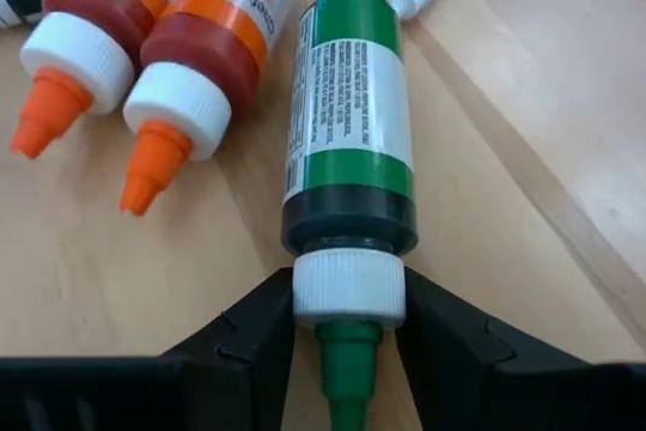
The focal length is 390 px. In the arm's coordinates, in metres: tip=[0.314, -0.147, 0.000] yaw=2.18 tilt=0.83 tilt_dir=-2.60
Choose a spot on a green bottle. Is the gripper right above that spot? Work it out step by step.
Green bottle: at (347, 132)
Going straight down, the gripper lands at: (347, 287)
Error right in the picture ≈ -0.002 m
Error up in the picture ≈ 0.030 m
Picture right, in the arm's axes = (cos(yaw), sin(yaw)) = (cos(2.18), sin(2.18)) = (-0.572, 0.820)
Picture up, in the arm's axes = (-sin(yaw), cos(yaw)) = (-0.820, -0.572)
Move = error right * picture right + error up * picture up = -0.002 * (-0.572, 0.820) + 0.030 * (-0.820, -0.572) = (-0.023, -0.019) m
Goal = tip + move = (0.314, -0.147) + (-0.023, -0.019) = (0.291, -0.166) m
Length of the move = sqrt((-0.023)^2 + (-0.019)^2) = 0.030 m
Lined up (within 0.02 m)? 0.030 >= 0.02, so no
